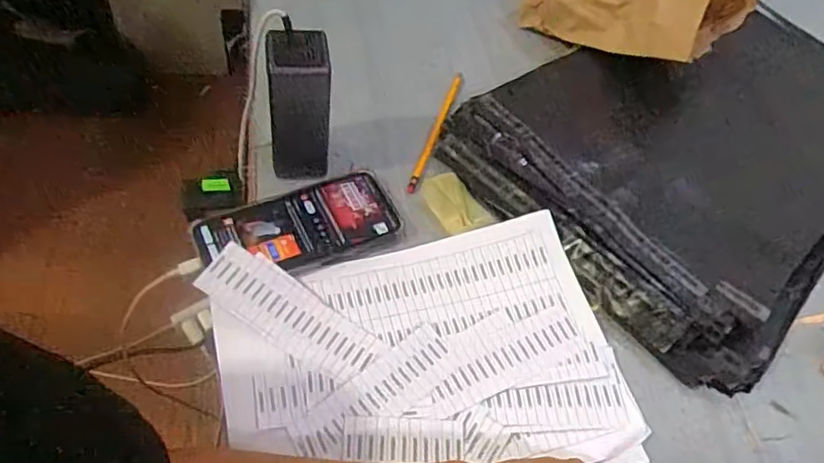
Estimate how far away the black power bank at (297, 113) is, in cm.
53.6
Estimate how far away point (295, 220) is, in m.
0.525
